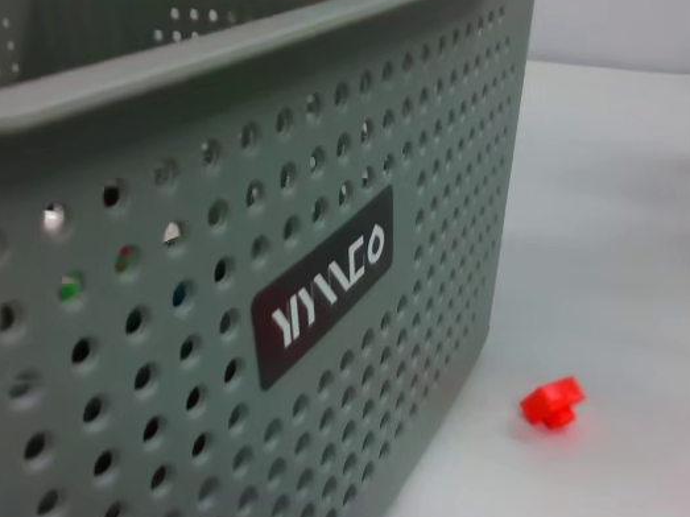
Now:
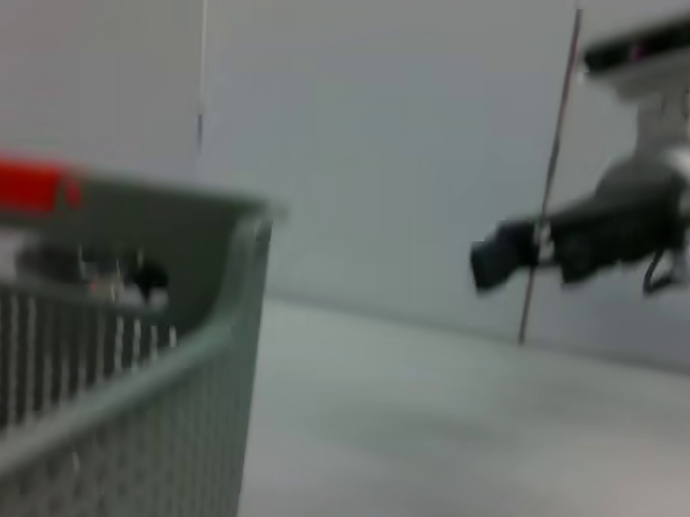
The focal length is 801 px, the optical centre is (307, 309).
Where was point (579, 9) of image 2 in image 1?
out of view
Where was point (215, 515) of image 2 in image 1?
[483, 225]
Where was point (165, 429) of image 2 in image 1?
[447, 84]
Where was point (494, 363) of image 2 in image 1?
out of view
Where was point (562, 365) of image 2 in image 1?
out of view
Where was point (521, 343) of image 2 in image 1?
out of view
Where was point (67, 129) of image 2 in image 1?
out of view
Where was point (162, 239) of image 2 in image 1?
out of view
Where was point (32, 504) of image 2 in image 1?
[321, 131]
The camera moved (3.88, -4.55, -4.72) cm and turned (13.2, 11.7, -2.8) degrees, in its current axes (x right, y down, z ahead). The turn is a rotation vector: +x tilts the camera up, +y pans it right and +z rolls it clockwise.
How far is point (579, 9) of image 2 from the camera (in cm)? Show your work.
Match in image 1: out of view, so can't triangulate
Depth ≈ 77.0 cm
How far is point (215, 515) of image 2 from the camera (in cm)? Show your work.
Match in image 1: (483, 225)
Lens distortion: small
Corrected for the turn = (483, 225) rotated by (-13.2, -11.7, 2.8) degrees = (316, 415)
Disparity in x = 316 - 215 = 101 px
Pixels from centre = 316 - 307 = 9 px
Depth = (focal length · move right - pixels from centre · move ahead) / disparity = (801 · 3.88 - 9 · (-4.72)) / 101 = (3107.88 - (-42.48)) / 101 = 3150.36 / 101 = 31.2 cm
